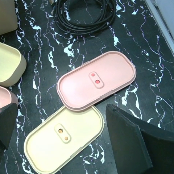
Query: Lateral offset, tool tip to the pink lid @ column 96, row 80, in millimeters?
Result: 76 mm to the right
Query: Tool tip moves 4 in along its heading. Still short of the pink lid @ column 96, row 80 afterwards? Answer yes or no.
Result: Yes
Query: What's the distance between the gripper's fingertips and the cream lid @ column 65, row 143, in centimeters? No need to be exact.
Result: Around 22 cm
